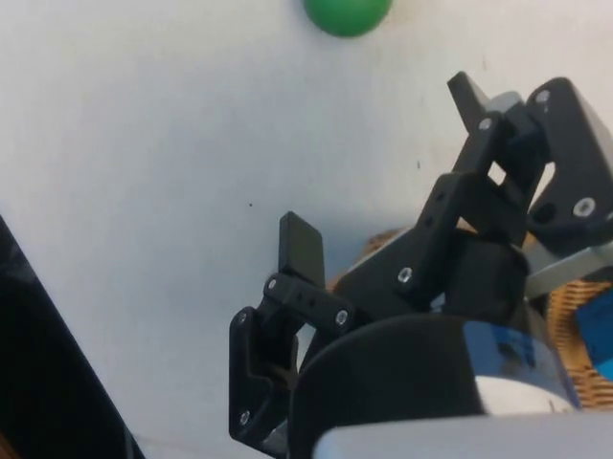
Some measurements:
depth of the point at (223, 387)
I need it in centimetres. 52.5 cm.
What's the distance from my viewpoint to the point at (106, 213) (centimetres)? 41.0 cm.
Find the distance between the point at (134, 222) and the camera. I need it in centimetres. 41.2 cm.
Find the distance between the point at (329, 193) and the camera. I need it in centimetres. 37.9 cm.
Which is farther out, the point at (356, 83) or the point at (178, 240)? The point at (178, 240).
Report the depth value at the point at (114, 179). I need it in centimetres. 39.0 cm.
